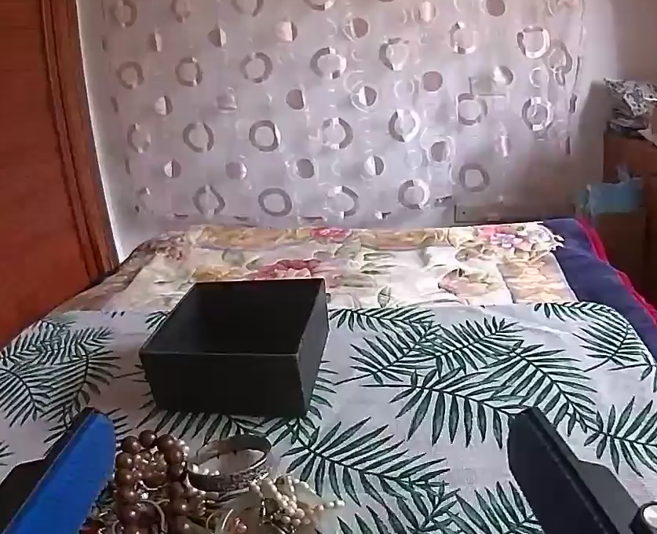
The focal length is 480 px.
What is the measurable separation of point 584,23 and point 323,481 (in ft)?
7.548

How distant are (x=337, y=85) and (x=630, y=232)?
4.614 ft

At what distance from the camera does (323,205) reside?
7.542ft

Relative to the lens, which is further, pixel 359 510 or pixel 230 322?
pixel 230 322

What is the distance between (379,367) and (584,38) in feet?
7.074

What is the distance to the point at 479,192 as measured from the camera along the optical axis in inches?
85.76

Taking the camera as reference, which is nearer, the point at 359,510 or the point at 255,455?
the point at 359,510

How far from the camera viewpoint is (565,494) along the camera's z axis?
0.250ft

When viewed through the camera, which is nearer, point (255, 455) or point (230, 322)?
point (255, 455)

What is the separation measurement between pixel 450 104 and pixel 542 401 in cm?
194.8

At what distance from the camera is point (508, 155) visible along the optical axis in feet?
6.822

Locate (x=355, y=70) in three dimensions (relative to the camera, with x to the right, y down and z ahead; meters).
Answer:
(0.127, -0.880, 2.041)

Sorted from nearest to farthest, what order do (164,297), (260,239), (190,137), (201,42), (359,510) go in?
(359,510) < (164,297) < (260,239) < (201,42) < (190,137)

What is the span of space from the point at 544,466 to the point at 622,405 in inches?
11.70

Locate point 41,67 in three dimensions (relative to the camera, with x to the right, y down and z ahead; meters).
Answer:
(-0.838, -0.597, 1.154)

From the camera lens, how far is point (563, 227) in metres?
1.437

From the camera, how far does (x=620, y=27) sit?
1779 millimetres

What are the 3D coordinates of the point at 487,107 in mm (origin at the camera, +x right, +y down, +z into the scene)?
(719, -722, 2023)

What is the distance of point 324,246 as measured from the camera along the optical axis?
4.962 ft

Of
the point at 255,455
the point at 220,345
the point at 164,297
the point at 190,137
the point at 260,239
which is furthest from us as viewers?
the point at 190,137

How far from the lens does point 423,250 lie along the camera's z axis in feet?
4.635

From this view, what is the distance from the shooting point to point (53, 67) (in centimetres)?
120.5

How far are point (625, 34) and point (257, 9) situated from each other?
5.722 feet
